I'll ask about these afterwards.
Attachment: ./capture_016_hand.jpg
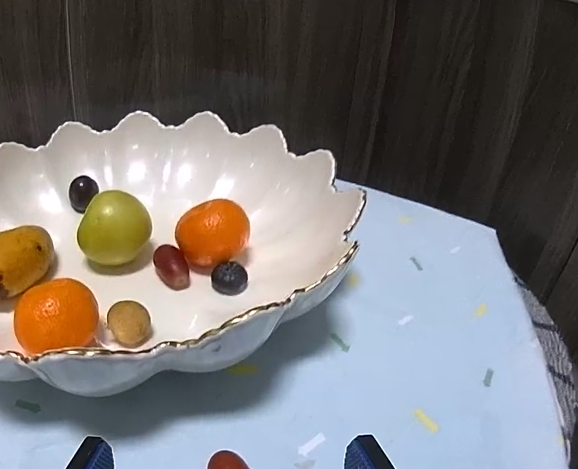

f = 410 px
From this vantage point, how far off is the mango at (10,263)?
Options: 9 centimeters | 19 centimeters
19 centimeters
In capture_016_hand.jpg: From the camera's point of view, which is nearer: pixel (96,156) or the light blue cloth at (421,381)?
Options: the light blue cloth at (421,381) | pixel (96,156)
the light blue cloth at (421,381)
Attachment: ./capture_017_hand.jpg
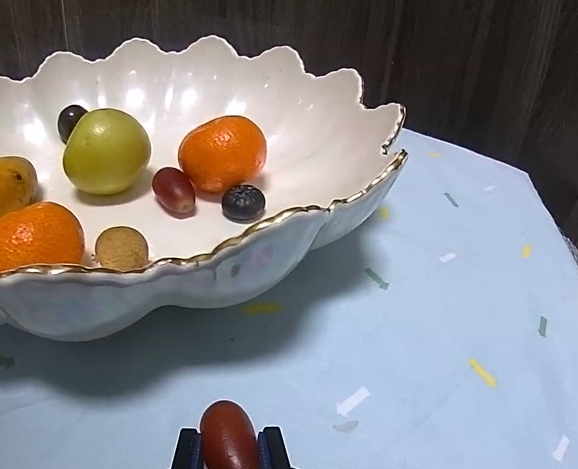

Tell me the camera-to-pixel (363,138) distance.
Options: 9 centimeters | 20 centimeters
20 centimeters
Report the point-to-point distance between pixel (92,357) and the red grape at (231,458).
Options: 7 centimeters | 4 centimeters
7 centimeters
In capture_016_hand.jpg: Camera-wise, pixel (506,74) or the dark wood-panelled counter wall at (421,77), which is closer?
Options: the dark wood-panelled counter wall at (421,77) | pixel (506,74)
pixel (506,74)
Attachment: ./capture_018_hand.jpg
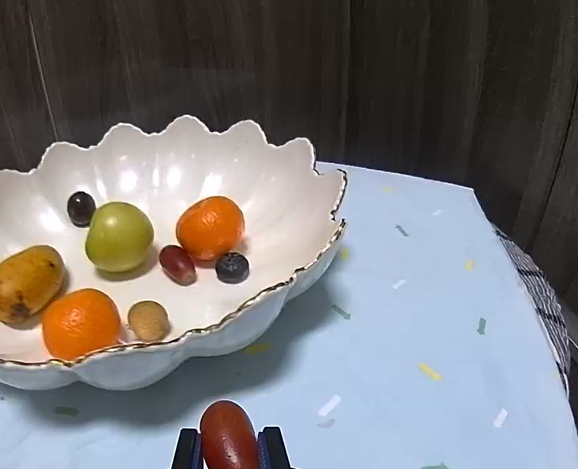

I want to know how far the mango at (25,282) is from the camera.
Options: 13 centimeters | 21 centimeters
21 centimeters
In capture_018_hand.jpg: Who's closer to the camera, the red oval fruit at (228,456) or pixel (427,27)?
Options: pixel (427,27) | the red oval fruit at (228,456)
the red oval fruit at (228,456)
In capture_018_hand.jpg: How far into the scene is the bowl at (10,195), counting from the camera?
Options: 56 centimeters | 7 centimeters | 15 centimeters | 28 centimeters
28 centimeters
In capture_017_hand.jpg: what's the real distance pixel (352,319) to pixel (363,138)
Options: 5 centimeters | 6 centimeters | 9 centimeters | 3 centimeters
9 centimeters
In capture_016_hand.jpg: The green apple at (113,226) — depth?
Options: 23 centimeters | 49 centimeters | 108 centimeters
23 centimeters
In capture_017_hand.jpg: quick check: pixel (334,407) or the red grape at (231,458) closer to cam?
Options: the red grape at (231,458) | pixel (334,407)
the red grape at (231,458)
